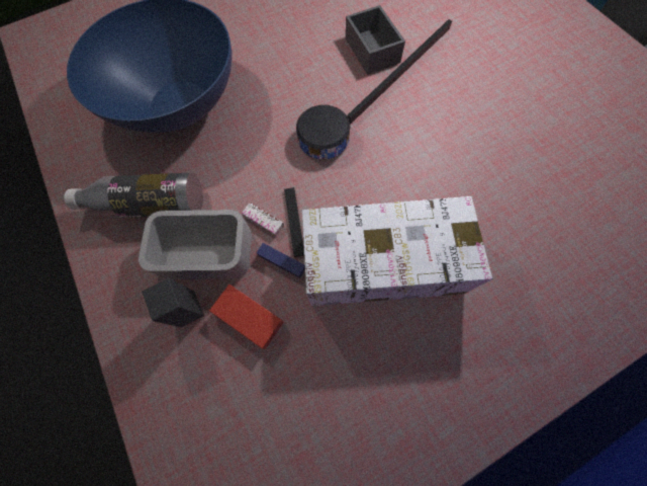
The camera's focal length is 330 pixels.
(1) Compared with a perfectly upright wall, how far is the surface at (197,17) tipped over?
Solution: ~19 deg
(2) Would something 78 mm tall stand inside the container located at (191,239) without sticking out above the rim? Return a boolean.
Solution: False
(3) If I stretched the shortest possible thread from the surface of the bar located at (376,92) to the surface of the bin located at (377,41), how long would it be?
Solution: ~11 mm
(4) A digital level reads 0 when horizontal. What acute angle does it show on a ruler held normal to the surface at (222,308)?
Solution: ~90 deg
